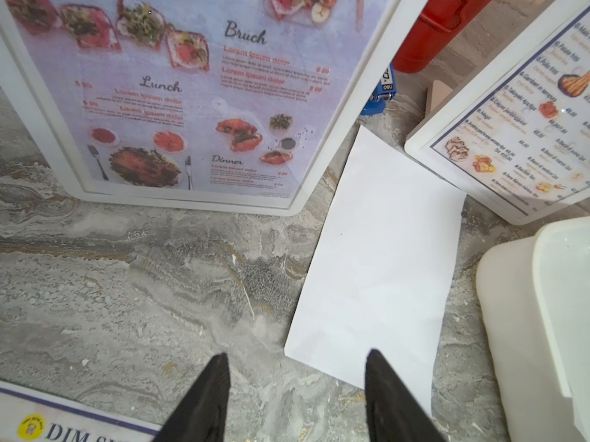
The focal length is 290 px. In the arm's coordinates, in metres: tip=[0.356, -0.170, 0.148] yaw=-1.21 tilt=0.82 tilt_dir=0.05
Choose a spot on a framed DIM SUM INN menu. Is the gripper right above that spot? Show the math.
Framed DIM SUM INN menu: at (562, 122)
Where the gripper would land: (242, 325)
Offset right in the picture ≈ 0.239 m
Offset up in the picture ≈ 0.145 m
Picture right, in the arm's axes = (cos(yaw), sin(yaw)) = (cos(-1.21), sin(-1.21)) = (0.353, -0.936)
Picture up, in the arm's axes = (-sin(yaw), cos(yaw)) = (0.936, 0.353)
Move = offset right * picture right + offset up * picture up = 0.239 * (0.353, -0.936) + 0.145 * (0.936, 0.353) = (0.220, -0.173) m
Goal = tip + move = (0.356, -0.170) + (0.220, -0.173) = (0.576, -0.343) m
Length of the move = sqrt(0.220^2 + (-0.173)^2) = 0.280 m
Lined up (within 0.02 m)? 0.280 >= 0.02, so no
